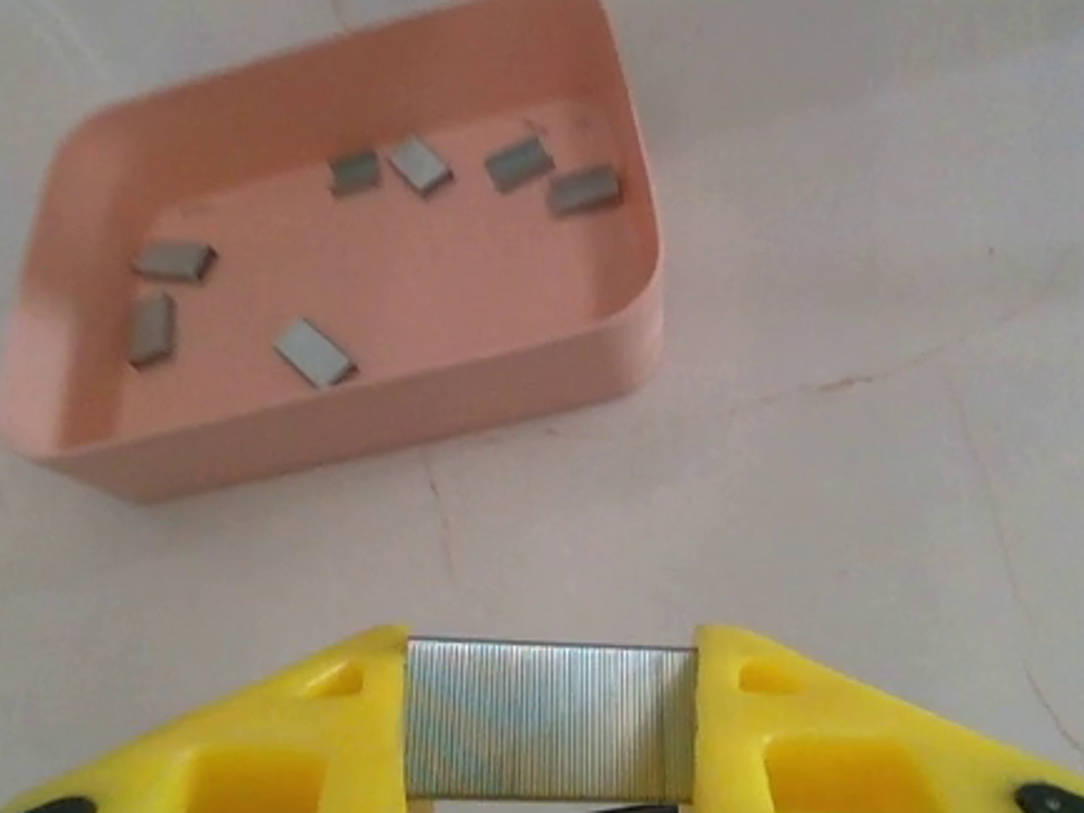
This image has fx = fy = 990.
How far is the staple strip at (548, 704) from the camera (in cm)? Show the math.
True size: about 1.2 cm
Endpoints: (545, 802), (551, 645)
Size in the image = sqrt((551 - 545)^2 + (802 - 645)^2) = 157 px
Distance from the camera = focal length * true size / size in the image = 990 * 1.2 / 157 = 7.6 cm
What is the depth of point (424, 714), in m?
0.08
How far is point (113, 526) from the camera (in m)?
0.28
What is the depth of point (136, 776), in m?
0.07
